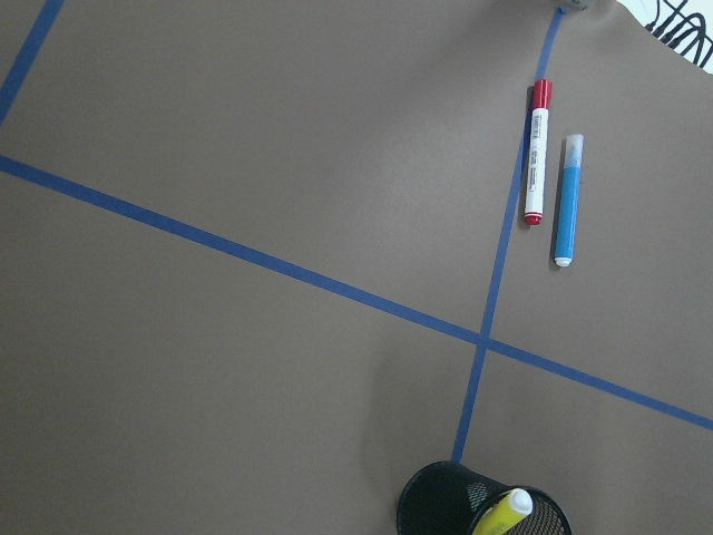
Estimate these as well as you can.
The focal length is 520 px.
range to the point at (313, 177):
41.7cm.
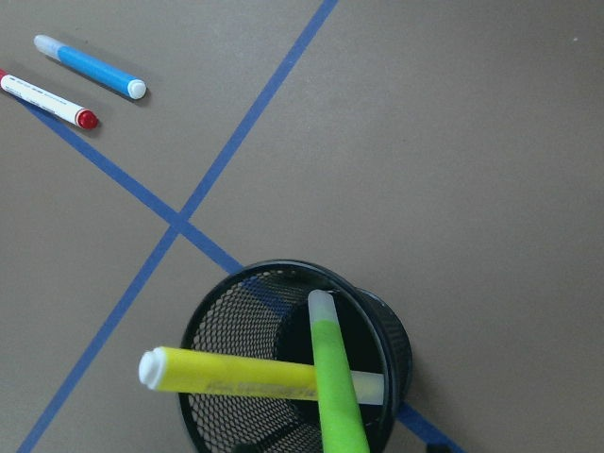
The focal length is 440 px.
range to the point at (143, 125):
33.8cm.
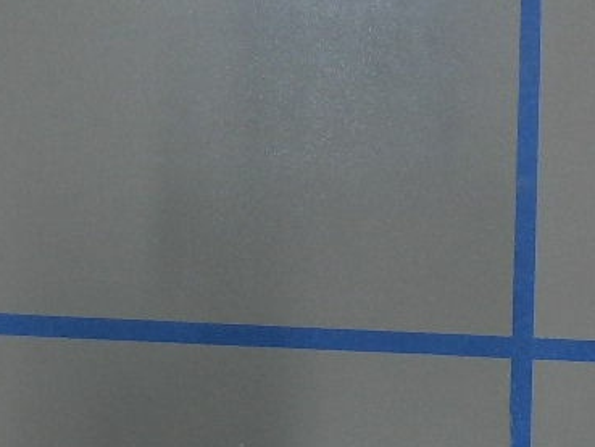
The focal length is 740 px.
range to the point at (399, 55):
36.9cm.
